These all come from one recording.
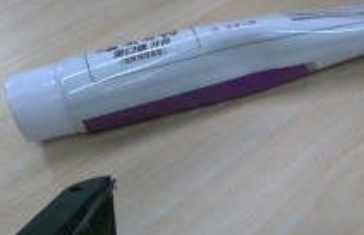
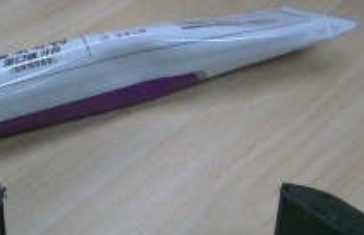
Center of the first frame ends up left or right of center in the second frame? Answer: left
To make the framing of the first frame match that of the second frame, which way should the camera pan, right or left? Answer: right
